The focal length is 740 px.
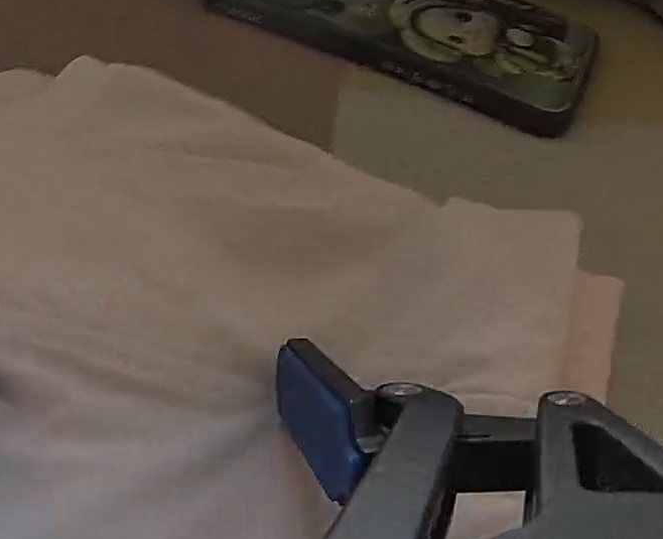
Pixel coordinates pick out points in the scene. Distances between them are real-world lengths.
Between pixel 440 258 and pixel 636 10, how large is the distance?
207 mm

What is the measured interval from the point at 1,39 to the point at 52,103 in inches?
2.64

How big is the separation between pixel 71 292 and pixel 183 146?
0.064m

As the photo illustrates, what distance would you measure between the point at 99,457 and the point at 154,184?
0.297ft

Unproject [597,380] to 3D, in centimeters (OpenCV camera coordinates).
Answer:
(6.8, 2.9, 18.1)

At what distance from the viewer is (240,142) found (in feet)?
0.743

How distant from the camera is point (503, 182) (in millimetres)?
235

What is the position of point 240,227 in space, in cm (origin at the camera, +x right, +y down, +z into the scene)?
(-2.6, -1.2, 20.9)

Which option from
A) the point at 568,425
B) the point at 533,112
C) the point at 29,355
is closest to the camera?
the point at 568,425

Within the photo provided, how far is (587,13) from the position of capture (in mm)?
323

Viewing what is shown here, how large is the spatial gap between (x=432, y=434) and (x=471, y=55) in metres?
0.211

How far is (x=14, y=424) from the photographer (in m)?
0.156

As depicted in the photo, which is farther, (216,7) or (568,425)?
(216,7)

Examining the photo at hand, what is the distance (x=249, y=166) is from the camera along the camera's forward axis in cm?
22.6

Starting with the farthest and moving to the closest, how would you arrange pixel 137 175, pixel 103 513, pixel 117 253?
pixel 137 175
pixel 117 253
pixel 103 513

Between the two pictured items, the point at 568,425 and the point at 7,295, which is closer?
the point at 568,425

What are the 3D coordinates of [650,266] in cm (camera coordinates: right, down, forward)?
(9.7, 0.2, 21.2)

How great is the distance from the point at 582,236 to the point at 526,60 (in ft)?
0.290

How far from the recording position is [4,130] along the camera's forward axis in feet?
0.736

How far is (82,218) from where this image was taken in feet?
0.661

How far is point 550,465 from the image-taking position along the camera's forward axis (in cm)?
8.3

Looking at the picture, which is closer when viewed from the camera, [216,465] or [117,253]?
[216,465]

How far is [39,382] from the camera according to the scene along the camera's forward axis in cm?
16.4
